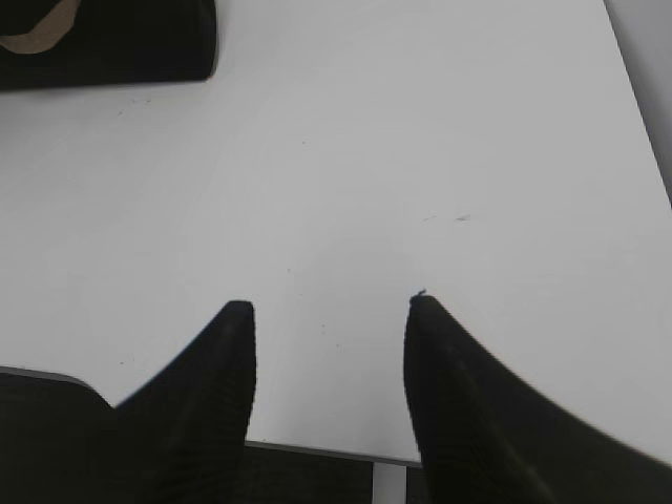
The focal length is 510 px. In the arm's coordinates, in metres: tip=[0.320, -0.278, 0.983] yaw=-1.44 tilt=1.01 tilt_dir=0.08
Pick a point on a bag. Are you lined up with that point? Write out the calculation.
Bag: at (126, 43)
Spot straight below the gripper: (298, 477)
Gap right in the image ≈ -0.147 m
Gap up in the image ≈ 0.318 m
Image right, in the arm's axes = (cos(yaw), sin(yaw)) = (cos(-1.44), sin(-1.44)) = (0.130, -0.991)
Image up, in the arm's axes = (-sin(yaw), cos(yaw)) = (0.991, 0.130)
Move = gap right * image right + gap up * image up = -0.147 * (0.130, -0.991) + 0.318 * (0.991, 0.130) = (0.296, 0.187) m
Target = tip + move = (0.320, -0.278) + (0.296, 0.187) = (0.616, -0.091) m
Distance to move = sqrt(0.296^2 + 0.187^2) = 0.350 m
Lined up (within 0.02 m)? 0.350 >= 0.02, so no
